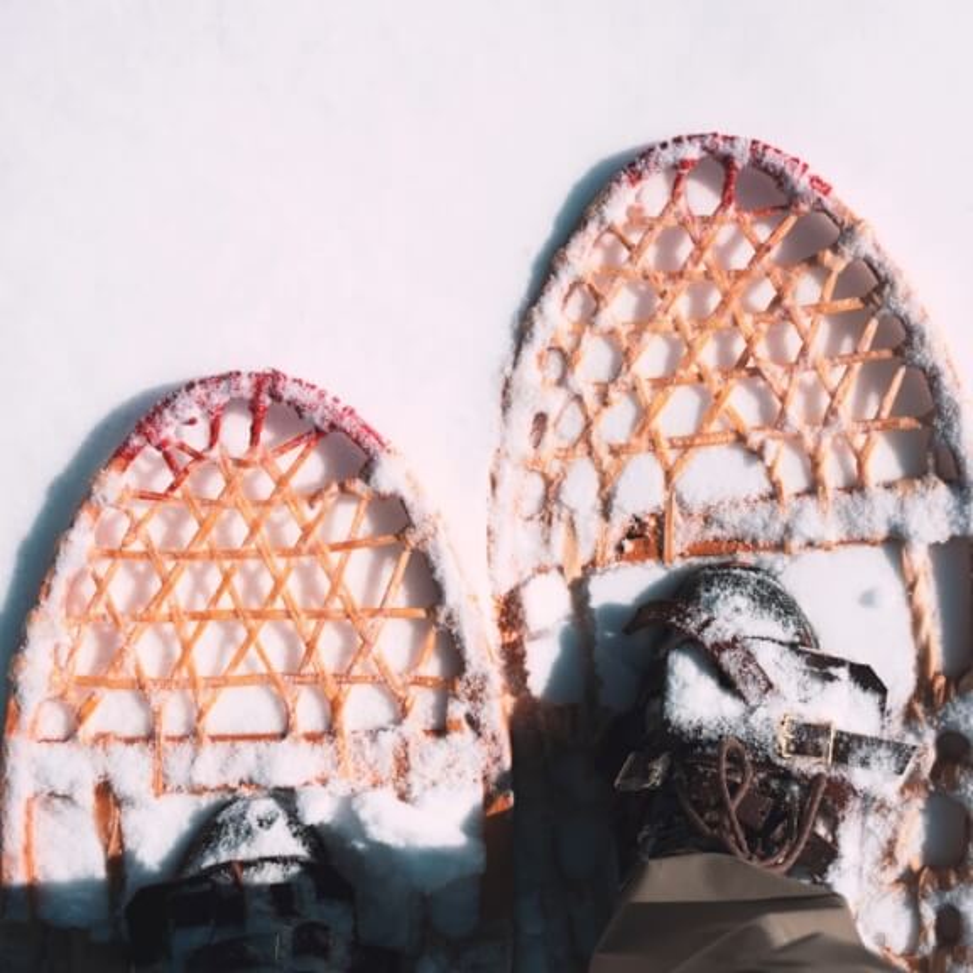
far object the buckle at pixel column 806, row 740 vs the pant leg at pixel column 727, row 923 ... The buckle.
pixel column 203, row 608 depth value ... 94 cm.
measured depth of pixel column 379, row 619 ... 93 cm.
real distance the pant leg at pixel column 727, row 923 to the buckle at pixel column 806, row 740 ... 16 cm.
